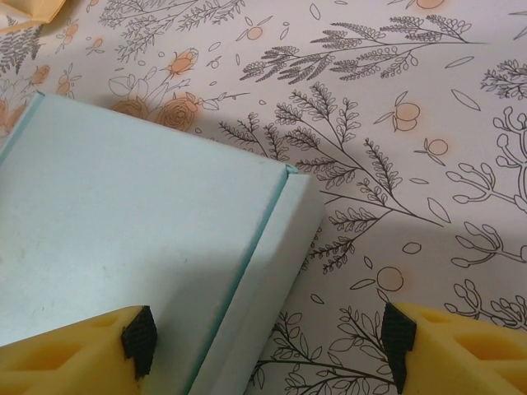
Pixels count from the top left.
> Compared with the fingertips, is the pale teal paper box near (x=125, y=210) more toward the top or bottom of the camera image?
top
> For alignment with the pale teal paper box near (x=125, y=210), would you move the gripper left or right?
left
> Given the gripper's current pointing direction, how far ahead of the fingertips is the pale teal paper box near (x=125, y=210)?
roughly 3.5 centimetres
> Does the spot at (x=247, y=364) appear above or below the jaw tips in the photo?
below
